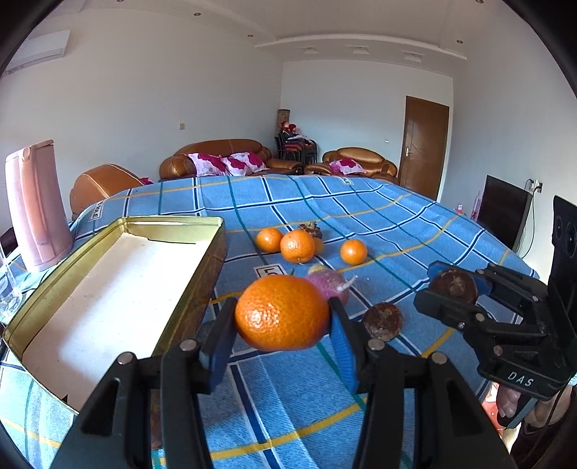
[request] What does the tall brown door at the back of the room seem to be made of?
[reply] Wood
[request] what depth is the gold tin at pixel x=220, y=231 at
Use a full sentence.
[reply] The camera is separated from the gold tin at pixel x=220, y=231 by 0.271m.
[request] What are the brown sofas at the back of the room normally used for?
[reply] They are normally used for sitting on.
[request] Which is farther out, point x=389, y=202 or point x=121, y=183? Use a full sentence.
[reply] Comparing how far point x=389, y=202 and point x=121, y=183 are from the camera, the farther is point x=121, y=183.
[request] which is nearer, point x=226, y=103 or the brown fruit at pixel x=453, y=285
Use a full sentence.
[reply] Comparing point x=226, y=103 with the brown fruit at pixel x=453, y=285, the nearer to the camera is the brown fruit at pixel x=453, y=285.
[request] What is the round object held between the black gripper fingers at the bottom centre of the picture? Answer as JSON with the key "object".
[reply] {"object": "orange"}
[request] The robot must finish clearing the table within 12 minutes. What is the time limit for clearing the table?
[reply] 12 minutes
